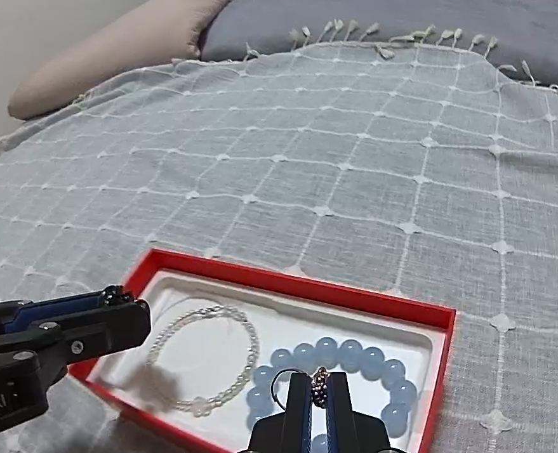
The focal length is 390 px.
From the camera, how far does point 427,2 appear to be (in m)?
0.816

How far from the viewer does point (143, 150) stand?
49.8 cm

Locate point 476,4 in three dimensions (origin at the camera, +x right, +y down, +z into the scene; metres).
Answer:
(0.480, -0.597, 0.802)

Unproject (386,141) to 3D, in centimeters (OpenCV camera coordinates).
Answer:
(11.1, -9.2, 39.8)

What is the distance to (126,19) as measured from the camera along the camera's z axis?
0.875 metres

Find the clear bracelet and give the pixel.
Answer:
(204, 352)

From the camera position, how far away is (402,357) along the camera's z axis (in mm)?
163

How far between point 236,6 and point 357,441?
40.28 inches

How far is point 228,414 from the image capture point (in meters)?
0.166

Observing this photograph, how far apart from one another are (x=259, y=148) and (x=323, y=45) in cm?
36.0

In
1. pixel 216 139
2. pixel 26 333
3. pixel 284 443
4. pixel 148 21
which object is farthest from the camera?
pixel 148 21

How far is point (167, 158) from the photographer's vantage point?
1.506 feet

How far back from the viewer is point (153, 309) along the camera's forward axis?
0.732ft

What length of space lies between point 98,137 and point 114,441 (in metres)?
0.519

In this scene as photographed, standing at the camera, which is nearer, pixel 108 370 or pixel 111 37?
pixel 108 370

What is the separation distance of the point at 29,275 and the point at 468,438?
16.01 inches

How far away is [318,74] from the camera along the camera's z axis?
23.89 inches

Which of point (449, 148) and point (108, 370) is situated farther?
point (449, 148)
